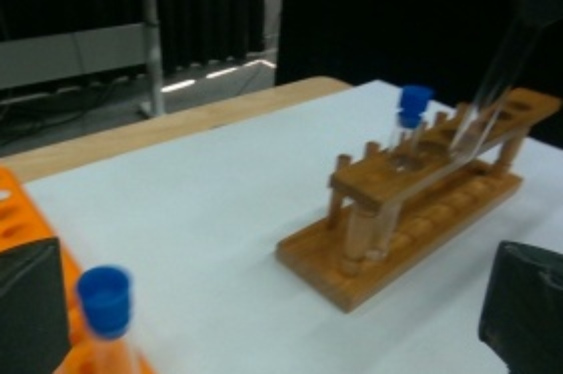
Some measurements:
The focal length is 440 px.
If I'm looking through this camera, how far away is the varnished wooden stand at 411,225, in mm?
325 mm

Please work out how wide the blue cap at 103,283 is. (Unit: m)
0.013 m

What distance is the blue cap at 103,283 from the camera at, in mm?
129 mm

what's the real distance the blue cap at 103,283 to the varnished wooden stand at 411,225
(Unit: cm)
26.2 cm

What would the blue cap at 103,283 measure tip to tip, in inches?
0.8 in

